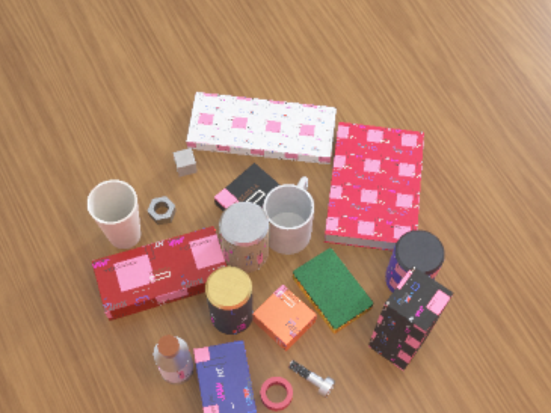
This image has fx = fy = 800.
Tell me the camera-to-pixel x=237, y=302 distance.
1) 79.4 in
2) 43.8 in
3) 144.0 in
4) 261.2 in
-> 2)
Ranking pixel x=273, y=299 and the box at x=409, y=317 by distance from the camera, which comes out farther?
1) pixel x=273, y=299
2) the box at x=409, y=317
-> 1)
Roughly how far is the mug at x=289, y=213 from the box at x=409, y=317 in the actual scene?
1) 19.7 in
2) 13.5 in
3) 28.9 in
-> 2)
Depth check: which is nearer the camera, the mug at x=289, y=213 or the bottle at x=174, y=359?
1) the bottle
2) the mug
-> 1)
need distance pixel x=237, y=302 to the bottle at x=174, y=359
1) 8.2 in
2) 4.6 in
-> 2)
